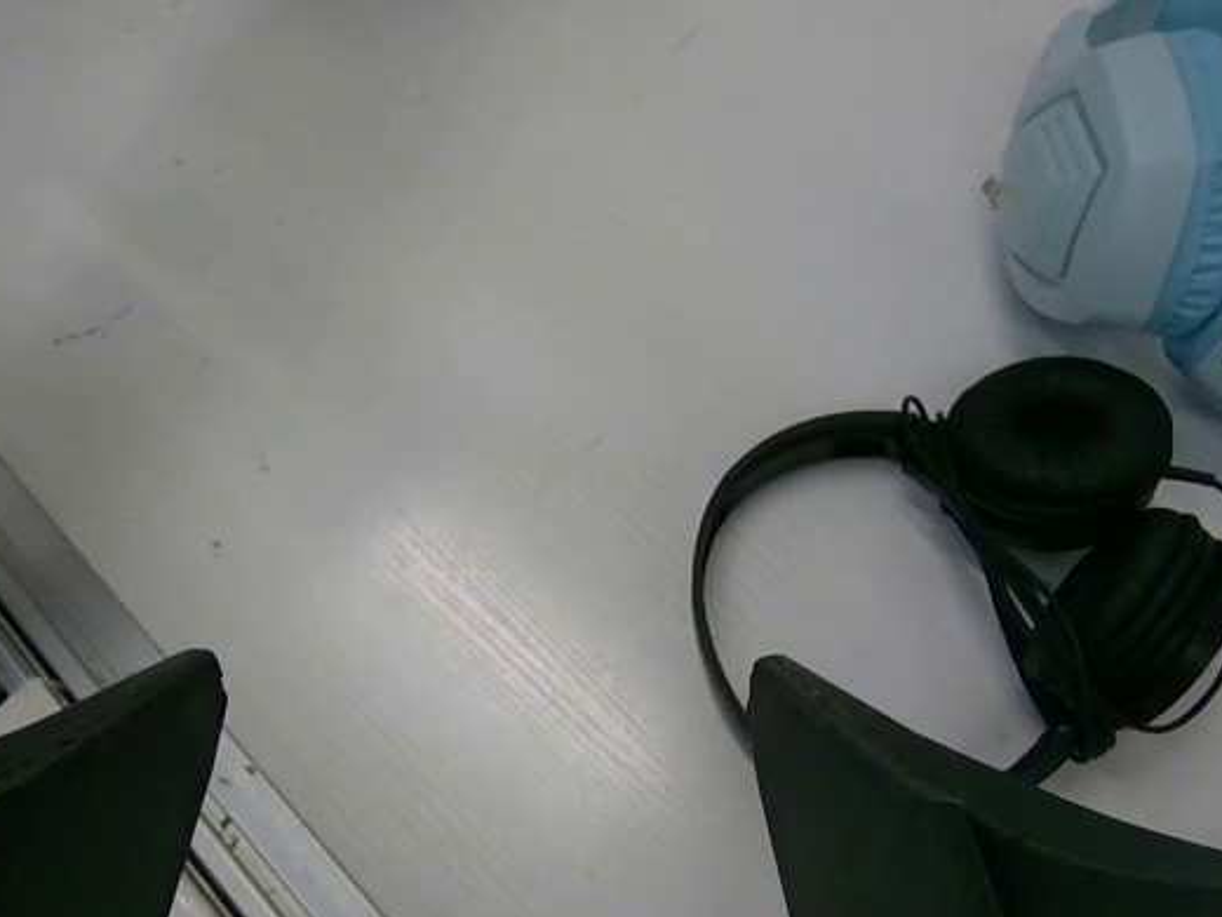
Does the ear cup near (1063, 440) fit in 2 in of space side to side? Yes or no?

no

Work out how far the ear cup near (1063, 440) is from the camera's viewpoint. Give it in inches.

11.9

